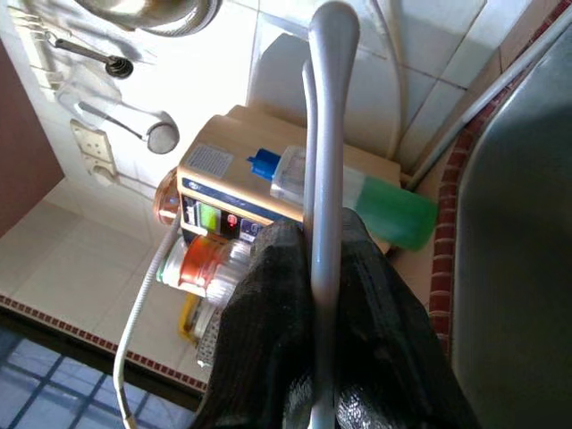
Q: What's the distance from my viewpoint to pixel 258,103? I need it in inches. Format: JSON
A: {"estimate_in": 21.8}
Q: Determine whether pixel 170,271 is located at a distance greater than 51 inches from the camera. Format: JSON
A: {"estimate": false}
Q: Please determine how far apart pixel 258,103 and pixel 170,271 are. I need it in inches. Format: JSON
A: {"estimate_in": 11.9}
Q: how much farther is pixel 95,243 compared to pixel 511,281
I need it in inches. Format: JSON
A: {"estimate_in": 28.2}
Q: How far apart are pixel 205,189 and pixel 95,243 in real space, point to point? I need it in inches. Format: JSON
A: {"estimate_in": 29.6}
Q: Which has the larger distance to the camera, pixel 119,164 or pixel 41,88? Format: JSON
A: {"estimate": "pixel 119,164"}
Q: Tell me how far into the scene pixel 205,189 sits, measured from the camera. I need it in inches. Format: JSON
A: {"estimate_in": 17.6}
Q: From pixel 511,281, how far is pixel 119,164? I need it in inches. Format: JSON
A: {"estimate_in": 30.4}
